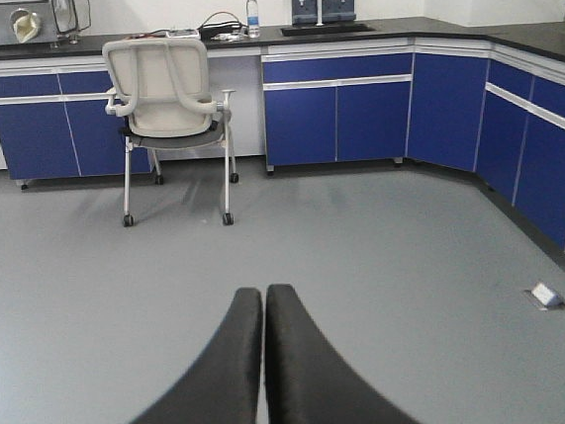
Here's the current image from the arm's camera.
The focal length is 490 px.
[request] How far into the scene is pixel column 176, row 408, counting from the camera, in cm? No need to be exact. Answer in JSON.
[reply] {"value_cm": 7}
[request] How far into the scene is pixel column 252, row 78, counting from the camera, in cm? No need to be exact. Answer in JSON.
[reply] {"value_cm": 277}
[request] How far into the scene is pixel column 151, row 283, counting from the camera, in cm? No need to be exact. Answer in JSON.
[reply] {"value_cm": 186}
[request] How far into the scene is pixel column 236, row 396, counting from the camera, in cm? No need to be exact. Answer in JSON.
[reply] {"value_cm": 7}
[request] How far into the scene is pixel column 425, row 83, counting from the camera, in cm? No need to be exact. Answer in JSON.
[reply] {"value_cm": 250}
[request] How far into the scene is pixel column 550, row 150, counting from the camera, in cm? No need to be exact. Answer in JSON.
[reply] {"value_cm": 186}
